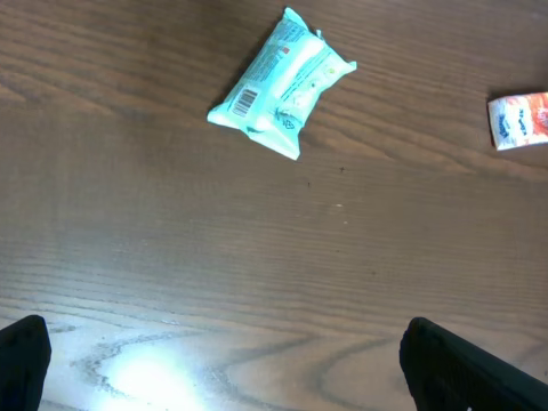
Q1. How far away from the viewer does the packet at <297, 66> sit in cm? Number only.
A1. 31.8

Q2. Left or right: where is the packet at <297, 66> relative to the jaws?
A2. right

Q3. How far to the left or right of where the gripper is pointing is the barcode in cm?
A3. 2.2 to the right

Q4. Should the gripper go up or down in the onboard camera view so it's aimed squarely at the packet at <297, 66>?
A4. up

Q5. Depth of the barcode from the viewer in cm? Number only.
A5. 30.8

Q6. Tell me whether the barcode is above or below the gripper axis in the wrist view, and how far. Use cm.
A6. 2.0 up

